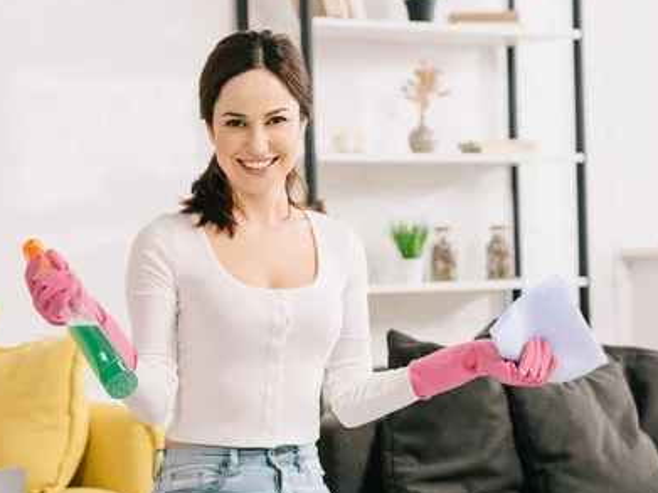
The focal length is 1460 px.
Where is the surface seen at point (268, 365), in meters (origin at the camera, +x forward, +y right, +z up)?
(2.00, -0.08, -0.16)

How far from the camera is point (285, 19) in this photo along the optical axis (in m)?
4.24

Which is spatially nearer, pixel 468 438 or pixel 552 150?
pixel 468 438

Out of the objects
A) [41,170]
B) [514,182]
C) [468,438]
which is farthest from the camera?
[514,182]

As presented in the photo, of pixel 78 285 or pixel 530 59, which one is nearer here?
pixel 78 285

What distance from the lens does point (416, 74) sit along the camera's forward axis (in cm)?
436

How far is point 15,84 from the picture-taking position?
387 cm

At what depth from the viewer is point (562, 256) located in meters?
4.74

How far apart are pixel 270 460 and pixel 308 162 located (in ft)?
6.66

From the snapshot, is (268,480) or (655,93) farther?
(655,93)

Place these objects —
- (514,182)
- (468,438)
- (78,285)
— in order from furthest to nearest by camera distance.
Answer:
1. (514,182)
2. (468,438)
3. (78,285)

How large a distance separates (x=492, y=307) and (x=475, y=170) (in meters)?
0.43

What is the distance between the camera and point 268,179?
80.7 inches

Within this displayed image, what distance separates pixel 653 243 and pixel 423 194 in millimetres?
890

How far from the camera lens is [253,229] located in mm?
2097

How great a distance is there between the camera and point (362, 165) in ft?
14.4

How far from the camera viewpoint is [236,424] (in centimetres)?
196

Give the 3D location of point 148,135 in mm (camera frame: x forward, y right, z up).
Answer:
(4041, -501, 309)

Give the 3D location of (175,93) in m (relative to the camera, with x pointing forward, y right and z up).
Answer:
(4.08, -0.43, 0.43)

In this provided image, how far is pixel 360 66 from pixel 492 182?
1.92ft

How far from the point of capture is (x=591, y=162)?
15.8ft

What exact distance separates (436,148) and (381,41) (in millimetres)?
377

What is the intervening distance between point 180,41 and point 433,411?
5.44 feet
